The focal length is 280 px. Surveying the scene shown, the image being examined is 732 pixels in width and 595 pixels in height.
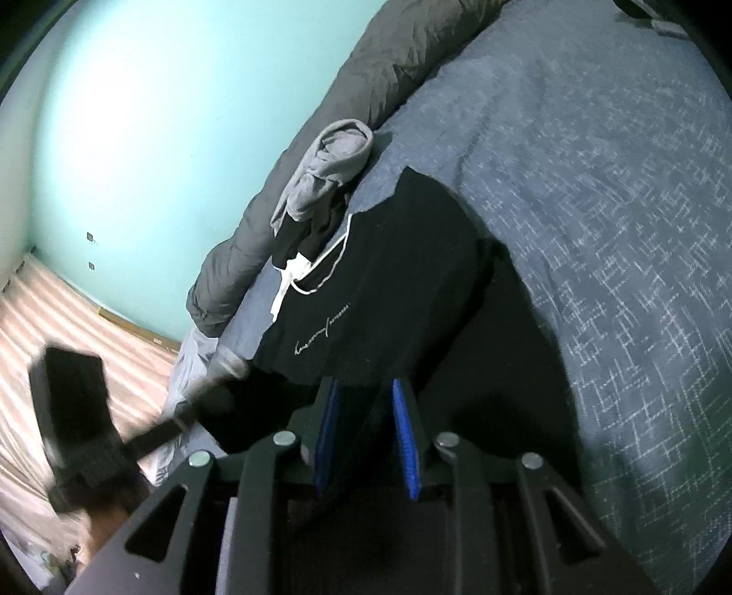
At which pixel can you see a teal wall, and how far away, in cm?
(160, 137), 84.3 cm

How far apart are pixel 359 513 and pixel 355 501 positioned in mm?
11

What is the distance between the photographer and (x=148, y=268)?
1.359 m

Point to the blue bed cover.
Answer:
[594, 183]

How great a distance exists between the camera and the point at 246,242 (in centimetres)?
96.6

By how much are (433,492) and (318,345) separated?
289 mm

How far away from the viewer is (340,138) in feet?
1.989

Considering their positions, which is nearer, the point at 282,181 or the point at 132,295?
the point at 282,181

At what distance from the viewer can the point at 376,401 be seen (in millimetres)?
202

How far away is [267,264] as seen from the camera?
0.958 m

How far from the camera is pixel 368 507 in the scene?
6.64 inches

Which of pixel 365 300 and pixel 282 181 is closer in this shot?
pixel 365 300

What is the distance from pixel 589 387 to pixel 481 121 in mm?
338

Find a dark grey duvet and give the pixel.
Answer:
(393, 59)

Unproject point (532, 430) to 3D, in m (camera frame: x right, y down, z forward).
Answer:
(0.083, 0.058, 0.113)

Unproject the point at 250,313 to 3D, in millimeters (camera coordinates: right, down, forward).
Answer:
(-384, -3, 878)

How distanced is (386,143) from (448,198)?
0.469 m

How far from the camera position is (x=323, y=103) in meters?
0.726

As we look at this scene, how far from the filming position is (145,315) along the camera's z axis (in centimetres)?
163.7
